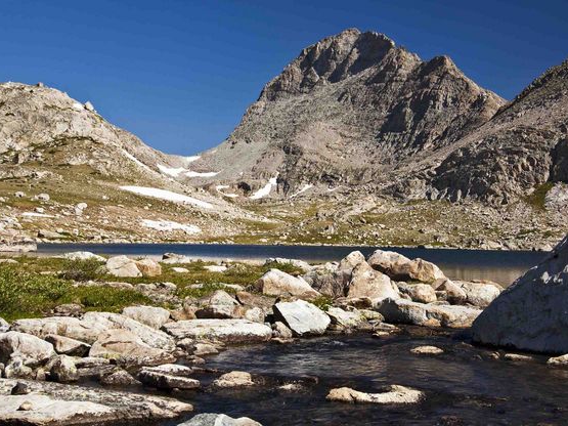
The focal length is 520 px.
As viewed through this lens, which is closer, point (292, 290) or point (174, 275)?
point (292, 290)

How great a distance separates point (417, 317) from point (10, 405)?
2533 cm

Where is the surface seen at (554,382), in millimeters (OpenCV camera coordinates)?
(10539, 6611, 20257)

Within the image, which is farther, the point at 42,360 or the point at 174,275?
the point at 174,275

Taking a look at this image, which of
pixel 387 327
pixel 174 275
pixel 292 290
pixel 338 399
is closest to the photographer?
pixel 338 399

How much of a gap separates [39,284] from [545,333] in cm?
2925

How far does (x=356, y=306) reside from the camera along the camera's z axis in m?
37.8

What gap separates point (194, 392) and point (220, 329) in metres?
9.46

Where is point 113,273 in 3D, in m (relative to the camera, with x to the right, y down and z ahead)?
(-14.85, 5.30, 45.74)

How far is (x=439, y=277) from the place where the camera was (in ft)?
170

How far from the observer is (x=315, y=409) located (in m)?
17.0

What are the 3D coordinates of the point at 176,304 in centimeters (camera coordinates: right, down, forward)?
(-687, 587, 3361)

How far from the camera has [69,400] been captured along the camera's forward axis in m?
15.8

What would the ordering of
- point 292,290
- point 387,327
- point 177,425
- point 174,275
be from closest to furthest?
point 177,425
point 387,327
point 292,290
point 174,275

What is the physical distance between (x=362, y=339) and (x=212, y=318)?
343 inches

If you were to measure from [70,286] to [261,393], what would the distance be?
869 inches

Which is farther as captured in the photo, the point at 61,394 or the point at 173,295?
the point at 173,295

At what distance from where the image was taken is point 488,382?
67.1 ft

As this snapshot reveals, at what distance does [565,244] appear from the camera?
84.0 feet

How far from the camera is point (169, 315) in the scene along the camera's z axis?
29.6m

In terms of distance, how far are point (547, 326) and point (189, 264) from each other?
139 ft

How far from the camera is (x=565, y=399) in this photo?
18.1 metres

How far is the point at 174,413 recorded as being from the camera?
16.1 metres
